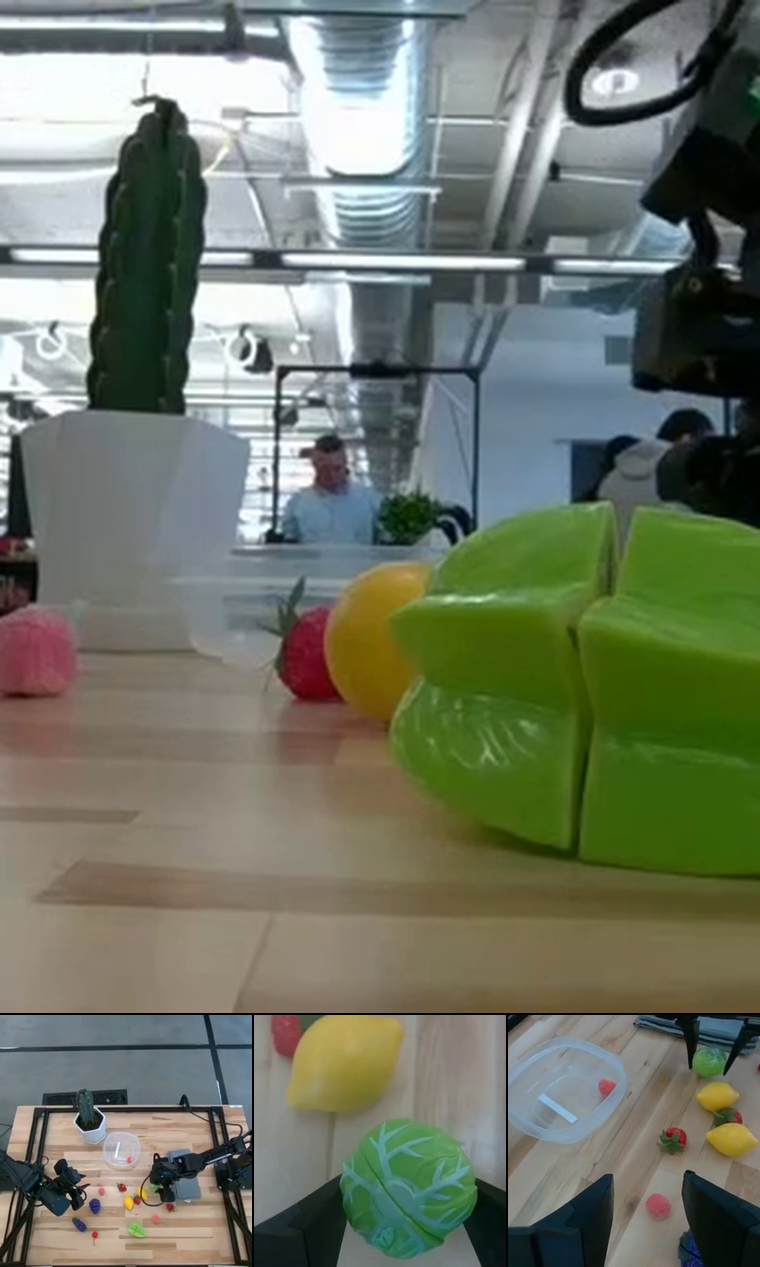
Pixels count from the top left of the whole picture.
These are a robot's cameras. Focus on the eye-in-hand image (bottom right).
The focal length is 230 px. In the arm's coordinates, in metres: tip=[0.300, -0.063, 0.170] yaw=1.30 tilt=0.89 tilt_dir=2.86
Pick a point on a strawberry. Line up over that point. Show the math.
Strawberry: pixel (674, 1139)
Going straight down, the gripper lands at: (633, 1240)
Gap right in the picture: about 0.054 m
Gap up in the picture: about 0.117 m
Picture right, in the arm's axes = (cos(yaw), sin(yaw)) = (cos(1.30), sin(1.30)) = (0.267, 0.964)
Picture up, in the arm's axes = (-sin(yaw), cos(yaw)) = (-0.964, 0.267)
Move = gap right * picture right + gap up * picture up = 0.054 * (0.267, 0.964) + 0.117 * (-0.964, 0.267) = (-0.098, 0.083) m
New position = tip + move = (0.300, -0.063) + (-0.098, 0.083) = (0.202, 0.020) m
Distance to move = sqrt((-0.098)^2 + 0.083^2) = 0.128 m
Lined up to begin with (within 0.02 m)? 0.128 >= 0.02, so no
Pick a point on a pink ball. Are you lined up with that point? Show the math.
Pink ball: pixel (658, 1205)
Going straight down, the gripper lands at: (633, 1240)
Gap right in the picture: about 0.028 m
Gap up in the picture: about 0.035 m
Picture right, in the arm's axes = (cos(yaw), sin(yaw)) = (cos(1.30), sin(1.30)) = (0.267, 0.964)
Picture up, in the arm's axes = (-sin(yaw), cos(yaw)) = (-0.964, 0.267)
Move = gap right * picture right + gap up * picture up = 0.028 * (0.267, 0.964) + 0.035 * (-0.964, 0.267) = (-0.026, 0.036) m
New position = tip + move = (0.300, -0.063) + (-0.026, 0.036) = (0.274, -0.027) m
Distance to move = sqrt((-0.026)^2 + 0.036^2) = 0.044 m
Lined up (within 0.02 m)? 0.044 >= 0.02, so no
